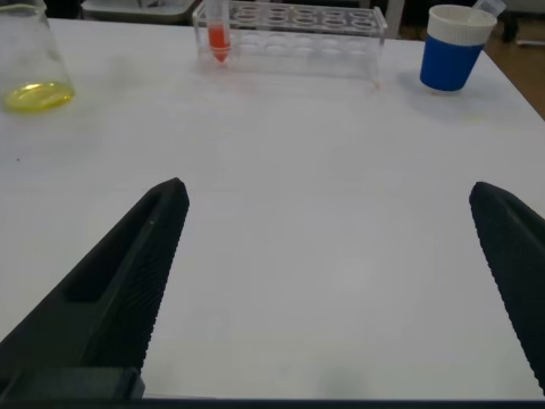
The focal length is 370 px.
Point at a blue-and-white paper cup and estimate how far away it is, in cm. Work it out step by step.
Pixel: (461, 24)
Edge pixels: (424, 44), (479, 52)
Size in pixels = √((479 − 424)² + (52 − 44)²) = 56 px
Physical size ≈ 6.5 cm
Distance = focal length × physical size ÷ size in pixels = 370 × 6.5 ÷ 56 = 42.9 cm
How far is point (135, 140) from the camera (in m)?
0.38
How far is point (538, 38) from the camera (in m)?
2.85
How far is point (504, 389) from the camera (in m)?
0.22
